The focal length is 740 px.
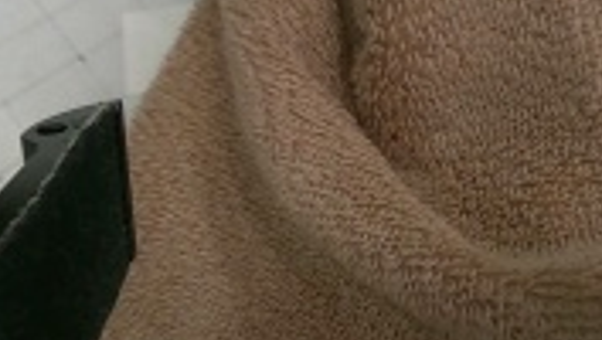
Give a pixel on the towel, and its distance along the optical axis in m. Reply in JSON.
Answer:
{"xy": [539, 134], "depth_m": 0.149}

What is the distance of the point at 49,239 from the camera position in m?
0.078

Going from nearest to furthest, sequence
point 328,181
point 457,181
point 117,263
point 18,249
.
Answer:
point 18,249 < point 117,263 < point 328,181 < point 457,181

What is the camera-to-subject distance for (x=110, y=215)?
0.095 metres

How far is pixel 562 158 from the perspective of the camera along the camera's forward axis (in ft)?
0.480

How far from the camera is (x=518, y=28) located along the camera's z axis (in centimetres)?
15.3

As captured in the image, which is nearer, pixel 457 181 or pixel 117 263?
pixel 117 263

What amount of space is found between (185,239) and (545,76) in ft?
0.264

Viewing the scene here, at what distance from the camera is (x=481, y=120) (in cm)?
15.3

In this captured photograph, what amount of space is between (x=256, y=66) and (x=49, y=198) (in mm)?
79

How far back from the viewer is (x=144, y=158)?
16.2cm

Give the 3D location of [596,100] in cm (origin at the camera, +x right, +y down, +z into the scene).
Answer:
(5.8, -1.4, 14.4)

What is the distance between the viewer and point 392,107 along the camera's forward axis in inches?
6.17

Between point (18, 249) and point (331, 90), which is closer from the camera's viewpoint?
point (18, 249)

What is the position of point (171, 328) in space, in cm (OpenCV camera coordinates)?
(-2.4, 3.0, 14.2)

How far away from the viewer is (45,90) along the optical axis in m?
0.198

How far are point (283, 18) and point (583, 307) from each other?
3.24 inches
